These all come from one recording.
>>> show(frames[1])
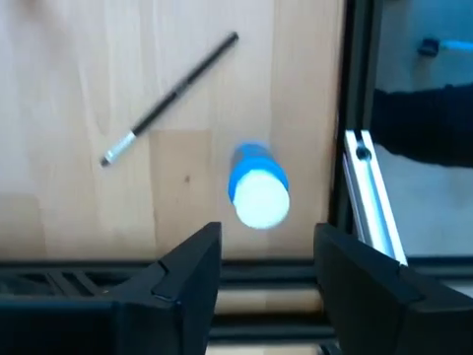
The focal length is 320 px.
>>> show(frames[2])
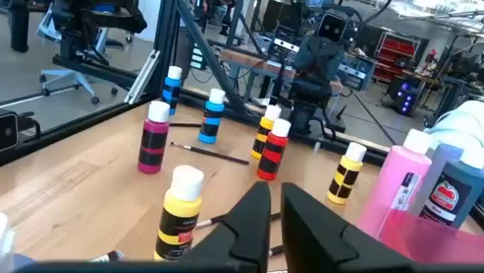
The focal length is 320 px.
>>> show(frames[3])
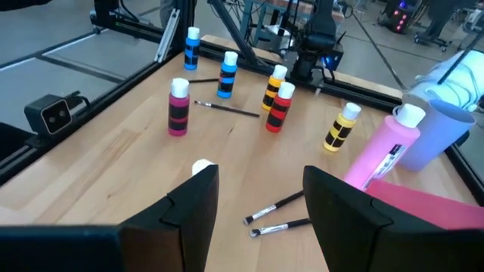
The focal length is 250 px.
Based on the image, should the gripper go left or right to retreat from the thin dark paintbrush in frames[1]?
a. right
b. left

a

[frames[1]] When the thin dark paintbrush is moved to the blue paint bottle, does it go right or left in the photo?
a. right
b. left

a

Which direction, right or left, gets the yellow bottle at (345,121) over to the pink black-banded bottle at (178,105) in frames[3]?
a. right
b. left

b

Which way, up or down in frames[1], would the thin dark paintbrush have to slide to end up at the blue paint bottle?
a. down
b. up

a

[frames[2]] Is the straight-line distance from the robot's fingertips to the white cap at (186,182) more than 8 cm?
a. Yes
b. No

a

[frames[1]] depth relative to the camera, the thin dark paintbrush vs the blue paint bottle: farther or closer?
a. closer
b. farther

b

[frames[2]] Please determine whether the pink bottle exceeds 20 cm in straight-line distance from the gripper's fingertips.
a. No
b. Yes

b

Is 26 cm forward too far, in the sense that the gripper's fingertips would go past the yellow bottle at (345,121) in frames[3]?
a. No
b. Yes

a

